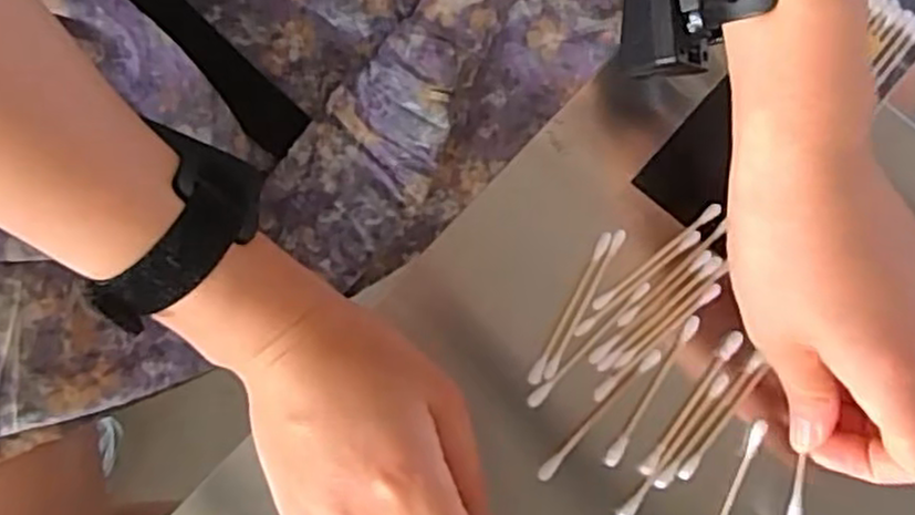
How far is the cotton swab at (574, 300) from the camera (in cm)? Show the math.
Edge pixels: (615, 231), (533, 386)
Real span ~ 7.4 cm
Span in the image = sqrt((615 - 533)**2 + (386 - 231)**2) = 175 px
Focal length ~ 790 px
Depth = focal length * real span / span in the image = 790 * 7.4 / 175 = 33.4 cm
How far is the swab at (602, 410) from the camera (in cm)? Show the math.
Edge pixels: (656, 349), (537, 478)
Real span ~ 7.2 cm
Span in the image = sqrt((656 - 537)**2 + (478 - 349)**2) = 176 px
Depth = focal length * real span / span in the image = 790 * 7.2 / 176 = 32.3 cm
